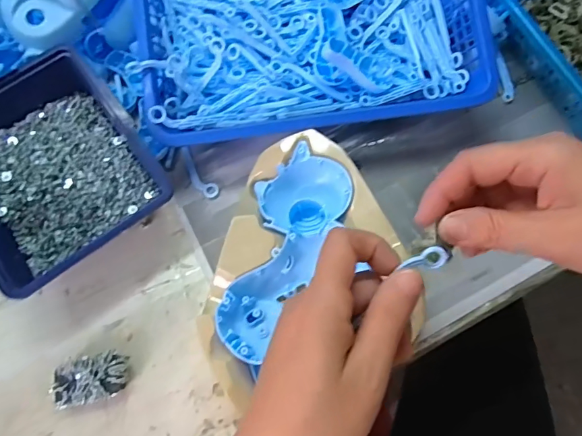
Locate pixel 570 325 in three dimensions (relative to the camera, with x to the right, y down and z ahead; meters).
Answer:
(0.656, 0.250, 1.032)

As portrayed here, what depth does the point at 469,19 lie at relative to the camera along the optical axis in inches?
14.27

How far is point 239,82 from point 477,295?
26.7cm

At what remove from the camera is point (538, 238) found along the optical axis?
0.719 ft

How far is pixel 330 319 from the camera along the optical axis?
0.691 ft

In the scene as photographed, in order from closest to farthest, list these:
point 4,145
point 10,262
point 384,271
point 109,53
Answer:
point 384,271 → point 10,262 → point 4,145 → point 109,53

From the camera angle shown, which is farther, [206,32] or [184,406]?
[206,32]

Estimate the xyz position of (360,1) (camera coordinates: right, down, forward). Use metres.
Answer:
(0.063, -0.198, 0.383)

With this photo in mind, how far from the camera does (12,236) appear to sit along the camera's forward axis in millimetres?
348

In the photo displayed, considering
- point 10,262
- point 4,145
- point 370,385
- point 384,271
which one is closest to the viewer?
point 370,385

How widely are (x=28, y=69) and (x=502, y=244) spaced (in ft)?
1.236

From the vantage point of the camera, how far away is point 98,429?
0.332 m

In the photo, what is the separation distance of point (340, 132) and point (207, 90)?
130 millimetres

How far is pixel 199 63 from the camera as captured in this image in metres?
0.384

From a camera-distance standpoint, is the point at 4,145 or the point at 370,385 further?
the point at 4,145

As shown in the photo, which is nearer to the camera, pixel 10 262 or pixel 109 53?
pixel 10 262

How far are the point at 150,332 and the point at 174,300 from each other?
0.101ft

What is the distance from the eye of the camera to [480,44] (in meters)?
0.351

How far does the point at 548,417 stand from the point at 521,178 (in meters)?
0.362

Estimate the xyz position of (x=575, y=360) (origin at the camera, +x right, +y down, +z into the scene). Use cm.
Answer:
(66.7, 33.2, 103.5)

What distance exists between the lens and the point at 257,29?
0.379 metres

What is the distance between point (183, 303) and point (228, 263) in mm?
69

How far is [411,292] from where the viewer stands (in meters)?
0.218
